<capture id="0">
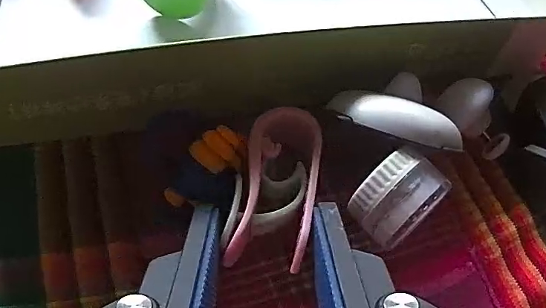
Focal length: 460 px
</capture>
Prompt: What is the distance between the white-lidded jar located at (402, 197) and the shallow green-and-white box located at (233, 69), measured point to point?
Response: 6.0 centimeters.

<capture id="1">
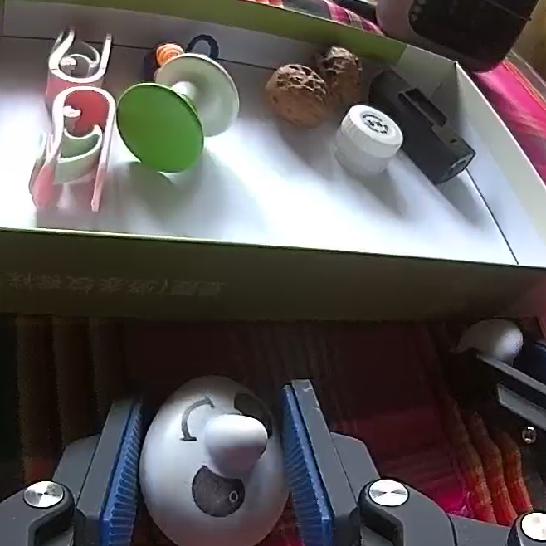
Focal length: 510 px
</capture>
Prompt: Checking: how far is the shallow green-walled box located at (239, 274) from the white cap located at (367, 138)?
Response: 10.6 centimeters.

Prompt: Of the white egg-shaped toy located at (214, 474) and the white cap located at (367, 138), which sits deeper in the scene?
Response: The white cap.

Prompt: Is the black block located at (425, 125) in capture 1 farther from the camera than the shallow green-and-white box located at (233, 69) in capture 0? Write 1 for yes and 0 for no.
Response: 1

